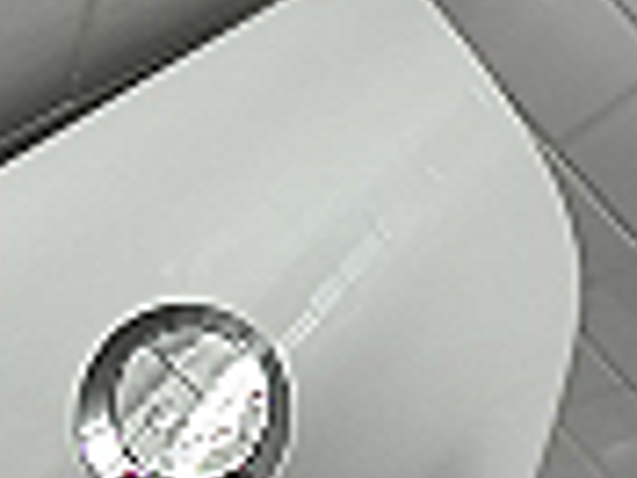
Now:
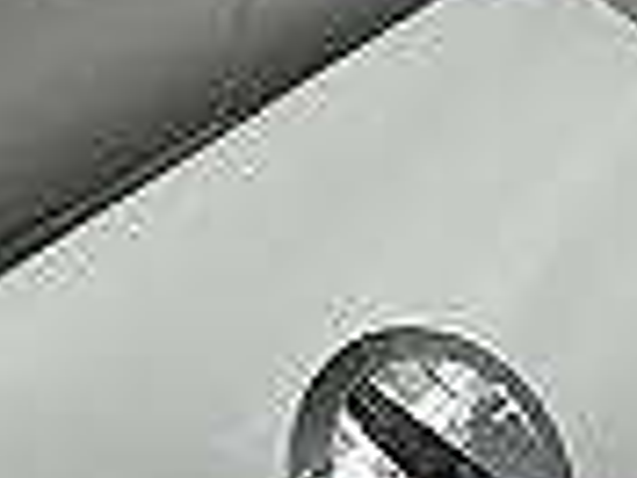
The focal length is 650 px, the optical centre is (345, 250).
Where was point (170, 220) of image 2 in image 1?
[7, 210]
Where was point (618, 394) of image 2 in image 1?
[359, 357]
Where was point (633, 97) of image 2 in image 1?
[437, 106]
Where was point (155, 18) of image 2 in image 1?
out of view
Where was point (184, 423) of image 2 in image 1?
[7, 373]
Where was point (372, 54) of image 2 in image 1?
[208, 57]
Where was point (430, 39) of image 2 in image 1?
[264, 44]
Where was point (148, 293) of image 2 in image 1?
out of view
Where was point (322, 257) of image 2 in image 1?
[135, 244]
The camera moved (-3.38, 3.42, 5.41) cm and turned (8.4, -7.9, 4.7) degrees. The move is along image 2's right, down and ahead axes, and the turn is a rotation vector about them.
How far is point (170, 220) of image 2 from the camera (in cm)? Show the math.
Match in image 1: (7, 210)
Lens distortion: small
Without the rotation = (7, 210) rotated by (-8.4, 7.9, -4.7) degrees = (114, 328)
Parallax in y = 328 − 220 = 108 px
Pixels from centre = 328 − 250 = 78 px
Depth = (focal length × move down − pixels from centre × move ahead) / parallax = (650 × 3.42 − 78 × 5.41) / 108 = (2223 − 421.98) / 108 = 1801.02 / 108 = 16.7 cm
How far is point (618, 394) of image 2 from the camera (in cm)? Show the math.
Match in image 1: (359, 357)
Lens distortion: small
Without the rotation = (359, 357) rotated by (-8.4, 7.9, -4.7) degrees = (465, 455)
Parallax in x = 465 − 618 = -153 px
Pixels from centre = 465 − 345 = 120 px
Depth = (focal length × move right − pixels from centre × move ahead) / parallax = (650 × (-3.38) − 120 × 5.41) / (-153) = (-2197 − 649.2) / (-153) = -2846.2 / (-153) = 18.6 cm
